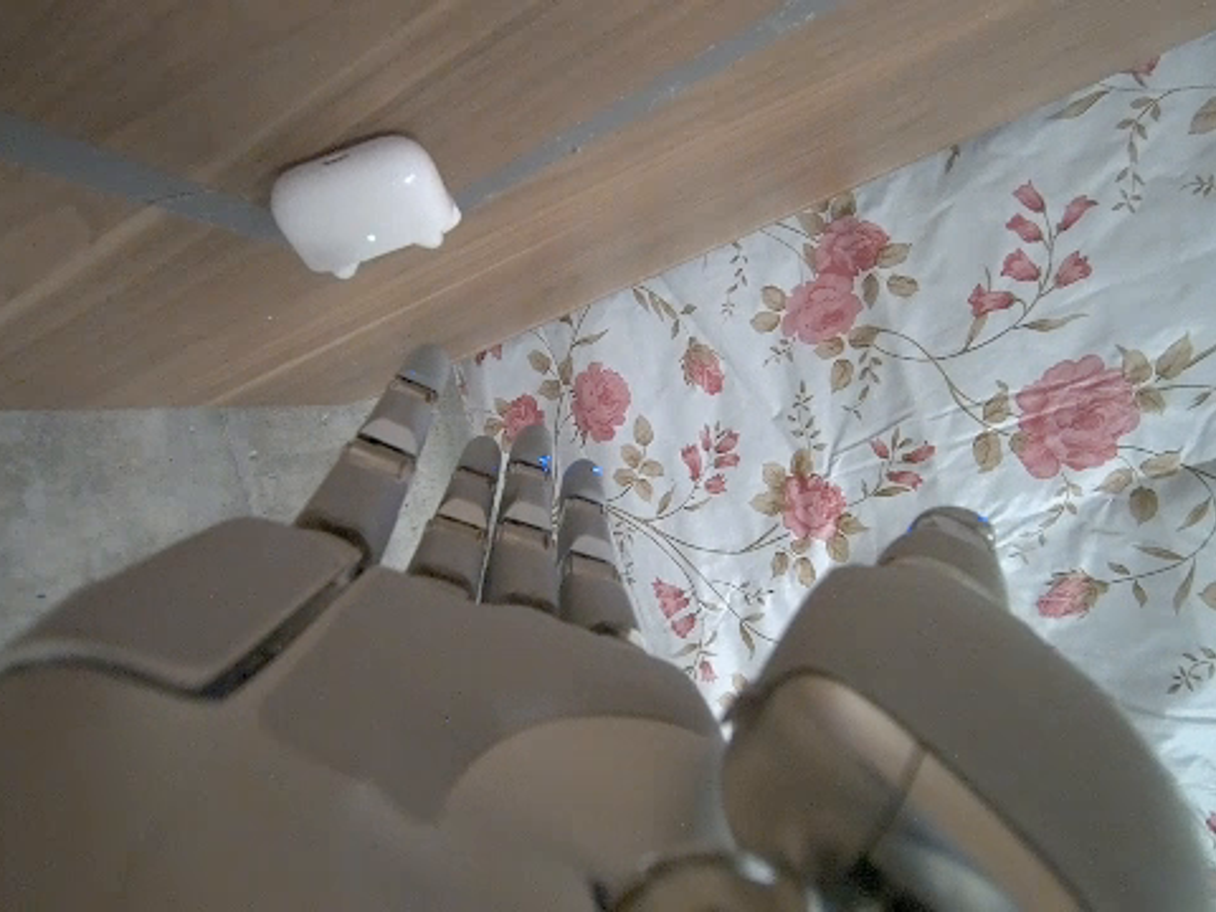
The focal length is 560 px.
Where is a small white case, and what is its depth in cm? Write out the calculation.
Position in the image: (361, 203)
Opposite edges: (285, 233), (441, 180)
Apparent size = sqrt((441 - 285)^2 + (233 - 180)^2) = 165 px
True size: about 5.7 cm
Distance = focal length * true size / apparent size = 560 * 5.7 / 165 = 19.3 cm
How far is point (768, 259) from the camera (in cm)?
47.5
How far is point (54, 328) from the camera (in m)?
0.24
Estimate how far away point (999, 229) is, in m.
0.42
